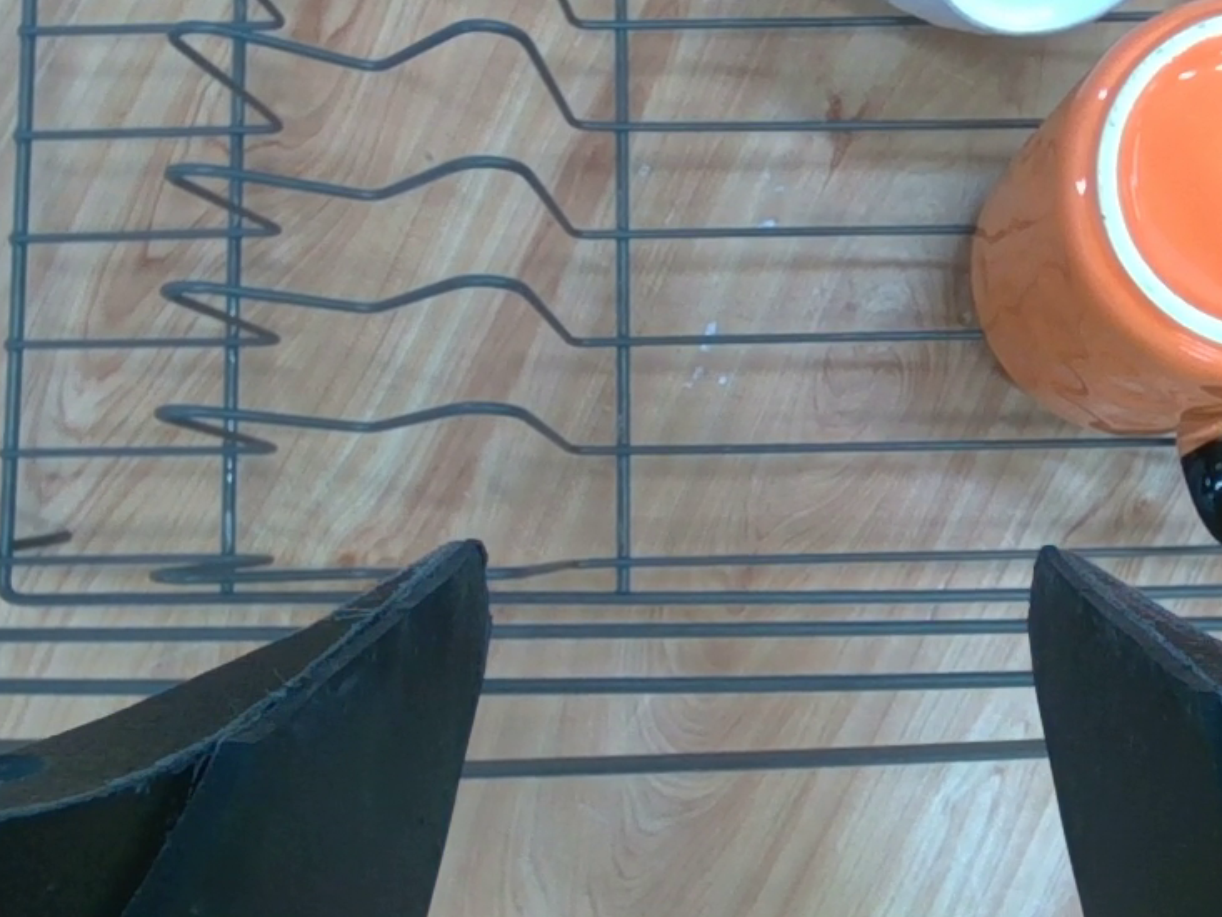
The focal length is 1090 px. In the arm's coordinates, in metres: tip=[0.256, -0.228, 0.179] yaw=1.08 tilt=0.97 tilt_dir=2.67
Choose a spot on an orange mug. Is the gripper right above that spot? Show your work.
Orange mug: at (1211, 247)
Going straight down, the gripper lands at: (780, 563)
Offset right in the picture ≈ 0.087 m
Offset up in the picture ≈ 0.065 m
Picture right, in the arm's axes = (cos(yaw), sin(yaw)) = (cos(1.08), sin(1.08)) = (0.471, 0.882)
Picture up, in the arm's axes = (-sin(yaw), cos(yaw)) = (-0.882, 0.471)
Move = offset right × picture right + offset up × picture up = 0.087 × (0.471, 0.882) + 0.065 × (-0.882, 0.471) = (-0.016, 0.107) m
New position = tip + move = (0.256, -0.228) + (-0.016, 0.107) = (0.240, -0.121) m
Distance to move = √((-0.016)² + 0.107²) = 0.108 m
Lined up (within 0.02 m)? 0.108 ≥ 0.02, so no
